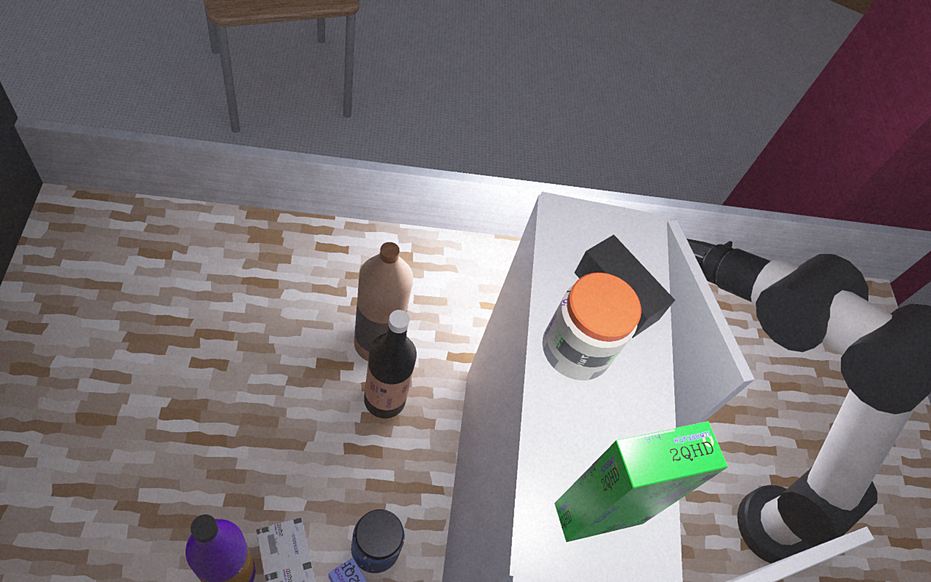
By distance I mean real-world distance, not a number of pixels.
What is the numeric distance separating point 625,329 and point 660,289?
0.418 ft

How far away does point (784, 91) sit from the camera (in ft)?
9.95

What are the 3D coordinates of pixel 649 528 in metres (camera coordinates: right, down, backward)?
(0.181, 0.235, -0.725)

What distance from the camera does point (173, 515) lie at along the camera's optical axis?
3.839 feet

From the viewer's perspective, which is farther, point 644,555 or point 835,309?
point 835,309

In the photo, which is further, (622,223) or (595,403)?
(622,223)

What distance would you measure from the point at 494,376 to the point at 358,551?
349 millimetres

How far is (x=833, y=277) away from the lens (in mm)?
1009

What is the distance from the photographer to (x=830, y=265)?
1027 mm

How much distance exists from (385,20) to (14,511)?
7.364ft

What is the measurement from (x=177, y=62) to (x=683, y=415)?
227.0cm

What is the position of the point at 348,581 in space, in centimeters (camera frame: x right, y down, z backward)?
(-17.9, 44.6, -112.6)

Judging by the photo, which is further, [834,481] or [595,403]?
[834,481]

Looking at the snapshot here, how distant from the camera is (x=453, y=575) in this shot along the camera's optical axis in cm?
106.2

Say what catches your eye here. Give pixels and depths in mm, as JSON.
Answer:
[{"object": "box", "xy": [638, 480], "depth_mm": 555}, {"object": "bottle", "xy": [219, 551], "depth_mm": 940}]

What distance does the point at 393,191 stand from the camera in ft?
4.75

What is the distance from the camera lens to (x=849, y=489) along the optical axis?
42.89 inches

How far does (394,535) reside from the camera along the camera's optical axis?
1.11 m
